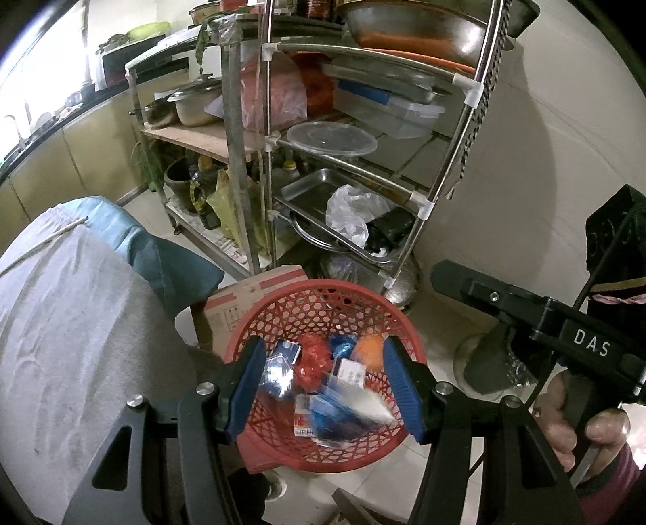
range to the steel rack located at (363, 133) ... 43.9 cm
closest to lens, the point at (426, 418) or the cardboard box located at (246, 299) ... The point at (426, 418)
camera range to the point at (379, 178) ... 34.5 cm
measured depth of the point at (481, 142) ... 49.7 cm
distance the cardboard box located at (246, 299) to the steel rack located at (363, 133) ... 40.4 cm
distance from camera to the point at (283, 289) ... 32.0 cm
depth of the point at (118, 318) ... 20.3 cm
